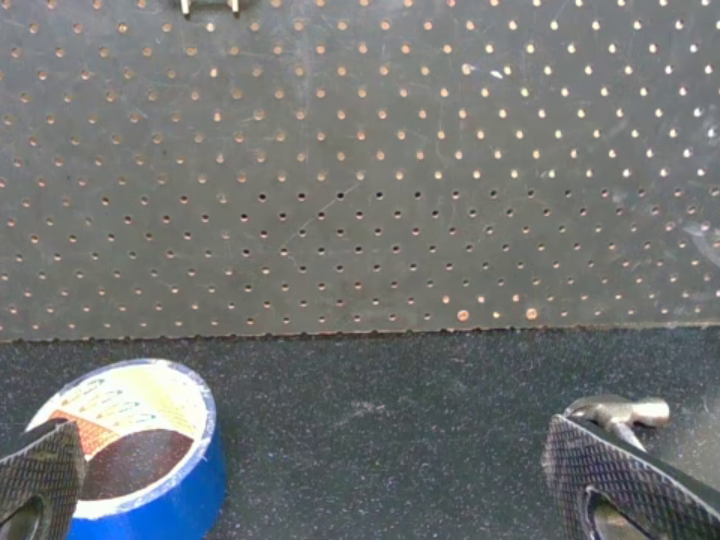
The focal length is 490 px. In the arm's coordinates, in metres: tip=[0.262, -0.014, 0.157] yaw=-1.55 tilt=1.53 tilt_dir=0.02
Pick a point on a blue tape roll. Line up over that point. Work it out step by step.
Blue tape roll: pixel (170, 510)
Spot straight below the gripper: below the picture
Gap right in the picture ~ -0.064 m
Gap up in the picture ~ 0.058 m
Picture right, in the arm's axes = (cos(yaw), sin(yaw)) = (cos(-1.55), sin(-1.55)) = (0.021, -1.000)
Picture up, in the arm's axes = (-sin(yaw), cos(yaw)) = (1.000, 0.021)
Move = gap right * picture right + gap up * picture up = -0.064 * (0.021, -1.000) + 0.058 * (1.000, 0.021) = (0.057, 0.065) m
Target = tip + move = (0.262, -0.014) + (0.057, 0.065) = (0.319, 0.051) m
Length of the move = sqrt(0.057**2 + 0.065**2) = 0.086 m
Lined up before the move (within 0.02 m)? 0.086 >= 0.02, so no
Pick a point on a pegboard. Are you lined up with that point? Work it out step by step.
Pegboard: pixel (315, 165)
Spot straight below the gripper: below the picture
Gap right in the picture ~ -0.005 m
Gap up in the picture ~ 0.239 m
Picture right, in the arm's axes = (cos(yaw), sin(yaw)) = (cos(-1.55), sin(-1.55)) = (0.021, -1.000)
Picture up, in the arm's axes = (-sin(yaw), cos(yaw)) = (1.000, 0.021)
Move = gap right * picture right + gap up * picture up = -0.005 * (0.021, -1.000) + 0.239 * (1.000, 0.021) = (0.239, 0.010) m
Target = tip + move = (0.262, -0.014) + (0.239, 0.010) = (0.501, -0.004) m
Length of the move = sqrt(0.239**2 + 0.010**2) = 0.239 m
Lined up (within 0.02 m)? 0.239 >= 0.02, so no
